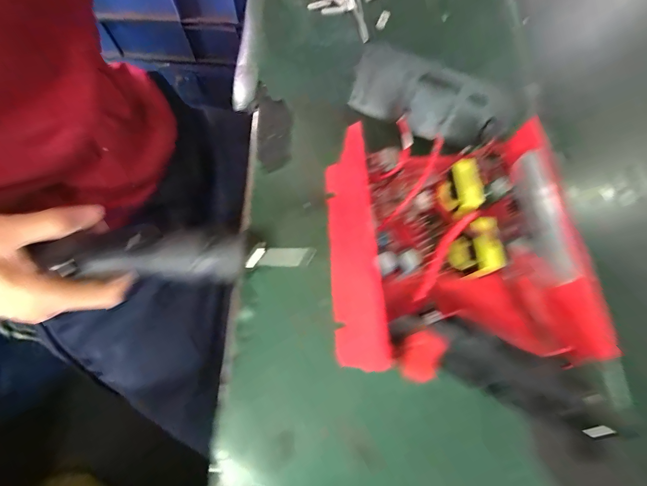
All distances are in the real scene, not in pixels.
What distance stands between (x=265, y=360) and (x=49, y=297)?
160 mm

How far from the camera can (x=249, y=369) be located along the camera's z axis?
0.22 metres

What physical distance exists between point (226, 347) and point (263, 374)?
0.109 feet

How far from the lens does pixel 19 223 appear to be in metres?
0.20

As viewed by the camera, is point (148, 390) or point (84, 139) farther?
point (148, 390)

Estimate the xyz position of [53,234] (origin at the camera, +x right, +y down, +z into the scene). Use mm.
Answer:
(-196, -6, 221)

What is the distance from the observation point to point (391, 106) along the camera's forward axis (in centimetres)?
27.2

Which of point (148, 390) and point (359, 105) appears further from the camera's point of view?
point (148, 390)

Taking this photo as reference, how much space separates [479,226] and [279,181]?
0.16 metres

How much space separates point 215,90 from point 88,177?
601 millimetres

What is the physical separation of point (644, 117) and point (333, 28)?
1.03 metres

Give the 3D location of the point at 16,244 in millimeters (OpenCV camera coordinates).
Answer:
(-208, 1, 207)

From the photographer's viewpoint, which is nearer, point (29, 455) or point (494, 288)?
point (494, 288)

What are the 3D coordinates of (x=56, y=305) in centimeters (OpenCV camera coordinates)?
(-19.3, 4.5, 22.1)

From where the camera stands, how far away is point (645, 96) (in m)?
0.80

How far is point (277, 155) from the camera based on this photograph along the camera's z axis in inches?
10.94

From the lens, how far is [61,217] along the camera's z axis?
22.1 centimetres

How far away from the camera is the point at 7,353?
0.77 metres

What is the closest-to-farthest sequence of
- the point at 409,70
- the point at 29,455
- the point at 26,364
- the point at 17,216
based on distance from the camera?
1. the point at 17,216
2. the point at 409,70
3. the point at 29,455
4. the point at 26,364

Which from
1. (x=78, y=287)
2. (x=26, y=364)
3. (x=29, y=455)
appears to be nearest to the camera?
(x=78, y=287)

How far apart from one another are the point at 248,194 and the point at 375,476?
0.745ft

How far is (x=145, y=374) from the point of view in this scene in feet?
1.22

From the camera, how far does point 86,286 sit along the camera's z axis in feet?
0.75
